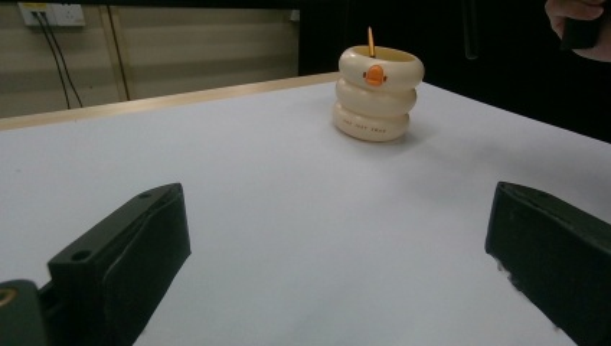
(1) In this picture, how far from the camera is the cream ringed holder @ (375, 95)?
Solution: approx. 35.6 centimetres
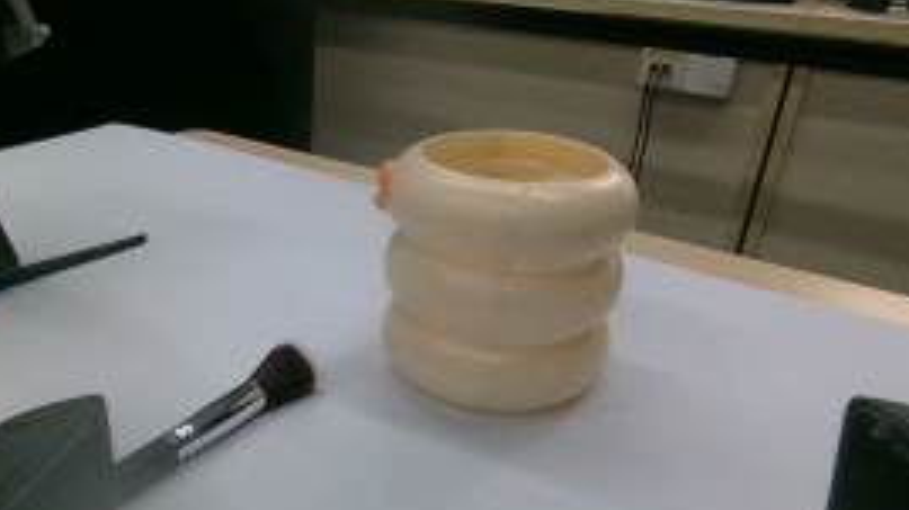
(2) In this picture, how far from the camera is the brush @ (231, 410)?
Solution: approx. 29.3 centimetres
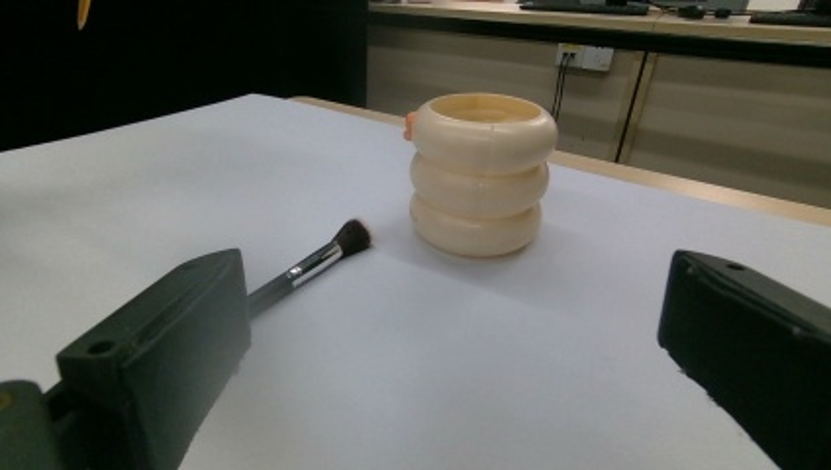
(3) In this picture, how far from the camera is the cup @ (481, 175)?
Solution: approx. 27.6 centimetres
